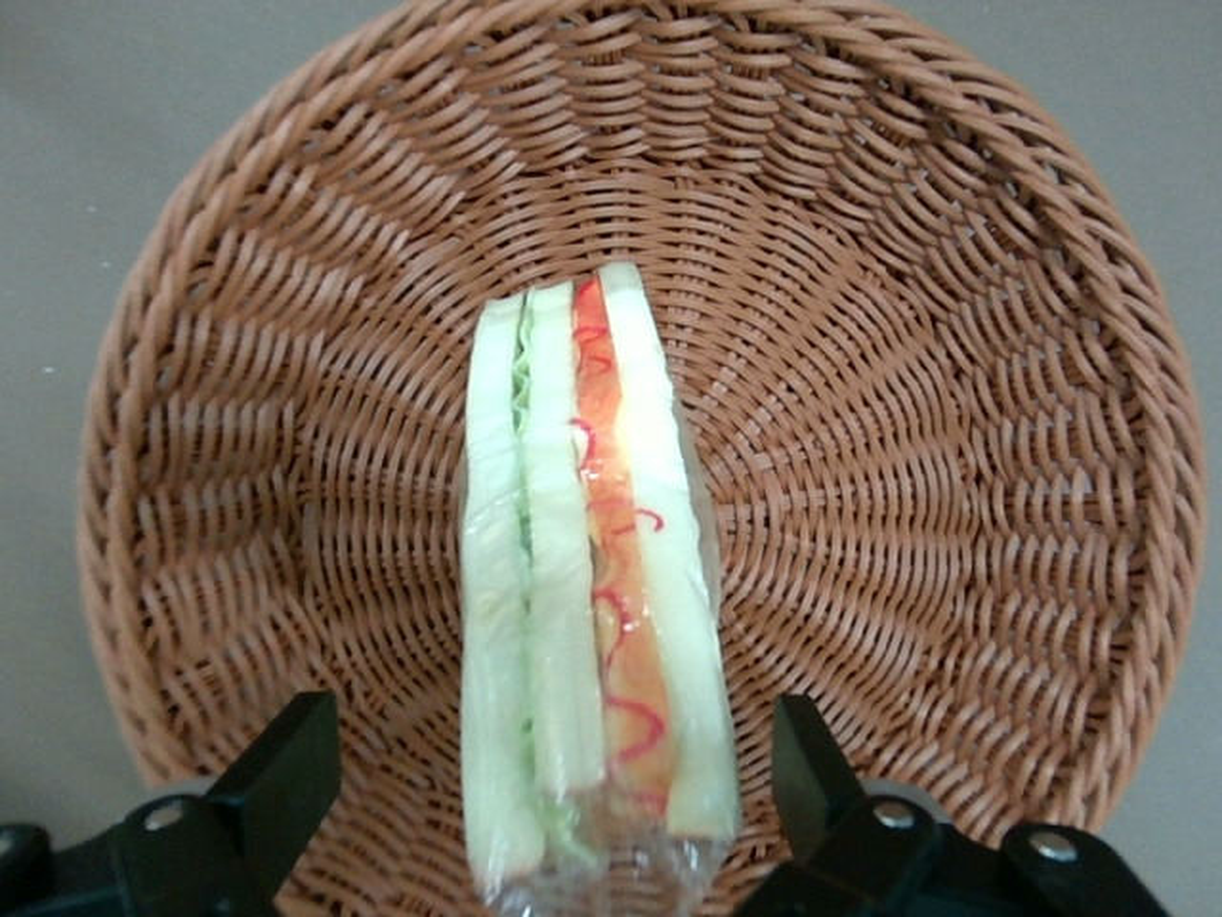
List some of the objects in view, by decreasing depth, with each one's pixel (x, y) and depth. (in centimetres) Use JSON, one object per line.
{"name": "brown wicker basket", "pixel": [934, 386], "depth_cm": 23.3}
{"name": "wrapped sandwich", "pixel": [598, 736], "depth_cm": 12.8}

